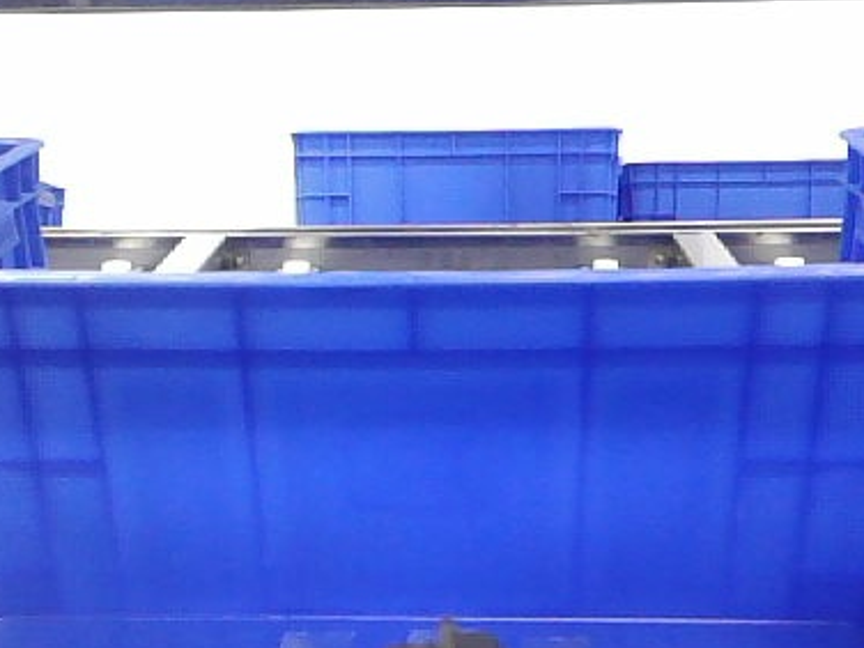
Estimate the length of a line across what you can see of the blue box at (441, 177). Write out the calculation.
Real size ≈ 42.0 cm
Edges: (297, 179), (617, 175)
Size in pixels = √((617 − 297)² + (179 − 175)²) = 320 px
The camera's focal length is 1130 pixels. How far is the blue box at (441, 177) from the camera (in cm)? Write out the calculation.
Depth = focal length × real size ÷ size in pixels = 1130 × 42.0 ÷ 320 = 148.3 cm
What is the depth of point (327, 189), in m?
1.499
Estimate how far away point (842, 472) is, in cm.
47.1
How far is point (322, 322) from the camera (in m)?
0.453
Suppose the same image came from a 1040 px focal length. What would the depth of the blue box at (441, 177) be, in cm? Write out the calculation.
Depth = focal length × real size ÷ size in pixels = 1040 × 42.0 ÷ 320 = 136.5 cm
